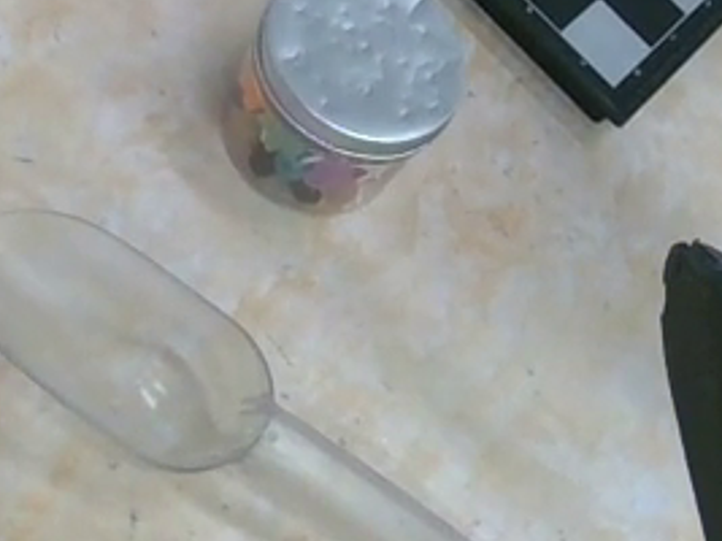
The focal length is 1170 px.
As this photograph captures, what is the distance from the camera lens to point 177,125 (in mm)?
486

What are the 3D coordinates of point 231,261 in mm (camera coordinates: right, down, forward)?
(-53, -5, 474)

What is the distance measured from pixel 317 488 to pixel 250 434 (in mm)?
45

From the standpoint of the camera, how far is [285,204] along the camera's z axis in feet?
1.599

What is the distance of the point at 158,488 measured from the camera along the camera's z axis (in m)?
0.432

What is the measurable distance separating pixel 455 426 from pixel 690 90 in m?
0.232

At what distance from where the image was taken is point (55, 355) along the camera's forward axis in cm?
40.4

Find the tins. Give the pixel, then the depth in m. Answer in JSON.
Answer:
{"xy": [347, 93], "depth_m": 0.437}

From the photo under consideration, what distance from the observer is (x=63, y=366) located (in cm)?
40.3

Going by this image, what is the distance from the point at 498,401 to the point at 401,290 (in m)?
0.060

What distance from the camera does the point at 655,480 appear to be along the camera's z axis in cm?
50.6

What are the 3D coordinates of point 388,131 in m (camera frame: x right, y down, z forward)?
(0.010, -0.053, 0.437)

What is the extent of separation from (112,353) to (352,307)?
0.112 meters

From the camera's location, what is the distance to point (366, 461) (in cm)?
46.3

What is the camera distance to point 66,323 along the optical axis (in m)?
0.409
